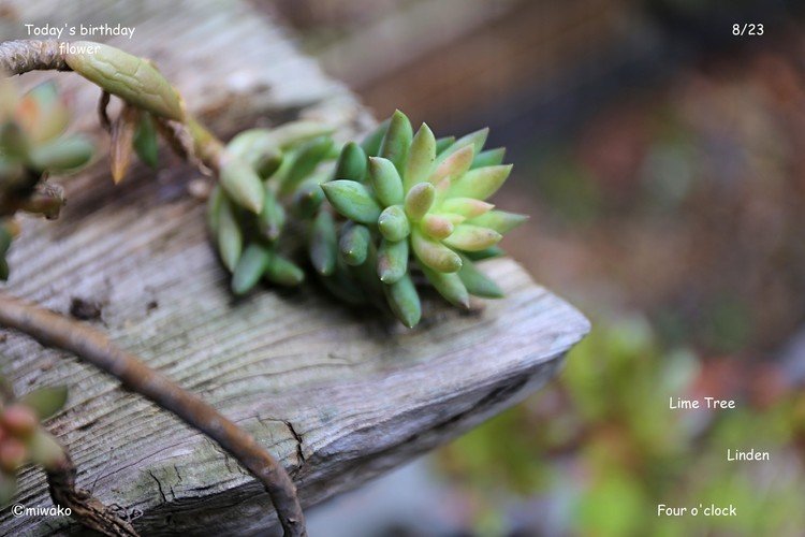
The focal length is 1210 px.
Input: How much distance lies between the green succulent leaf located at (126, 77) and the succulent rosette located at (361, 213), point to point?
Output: It comes to 5.6 cm.
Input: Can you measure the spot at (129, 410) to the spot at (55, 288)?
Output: Looks like 4.0 cm.
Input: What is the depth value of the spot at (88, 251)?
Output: The depth is 27.8 cm.
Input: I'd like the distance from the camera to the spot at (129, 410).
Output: It's 24.8 cm away.
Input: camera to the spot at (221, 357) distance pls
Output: Roughly 25.9 cm from the viewpoint.
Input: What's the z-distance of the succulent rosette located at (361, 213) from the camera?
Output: I'd say 25.3 cm.
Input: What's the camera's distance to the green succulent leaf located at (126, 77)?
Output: Maybe 25.0 cm.
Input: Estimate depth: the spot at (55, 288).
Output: I'd estimate 27.1 cm.
